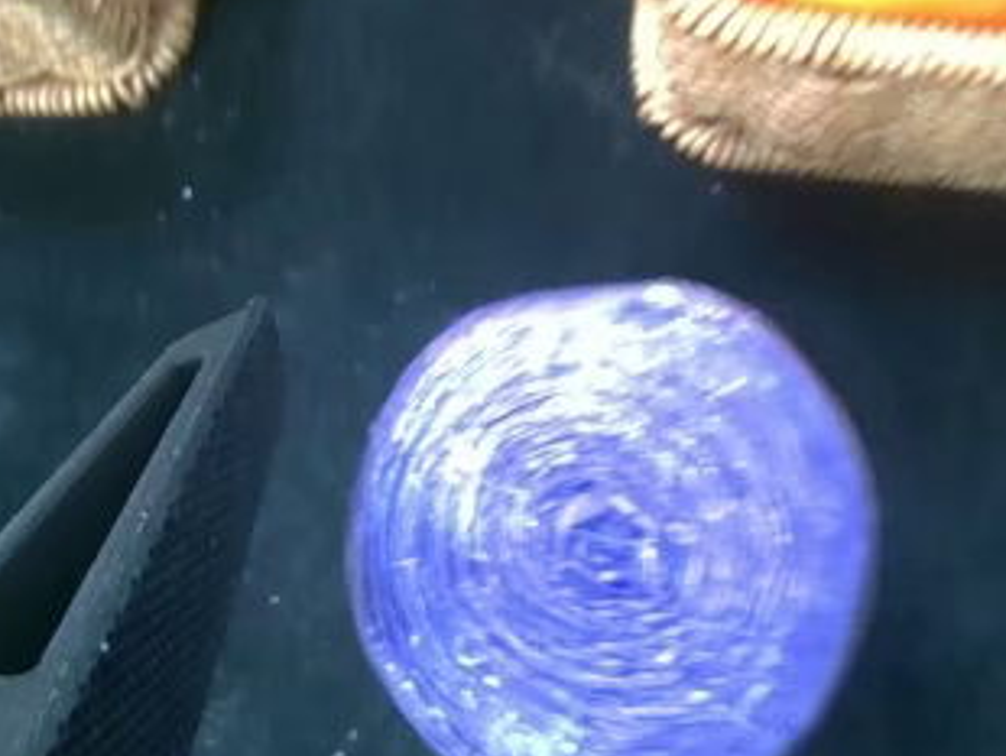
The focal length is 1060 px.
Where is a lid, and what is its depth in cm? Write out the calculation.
Pixel: (608, 549)
Endpoints: (347, 576), (874, 535)
Size in the image = sqrt((874 - 347)^2 + (576 - 535)^2) = 529 px
Physical size: about 6.3 cm
Depth = focal length * physical size / size in the image = 1060 * 6.3 / 529 = 12.6 cm
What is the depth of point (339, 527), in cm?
23.7
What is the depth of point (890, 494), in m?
0.230
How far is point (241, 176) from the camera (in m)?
0.245
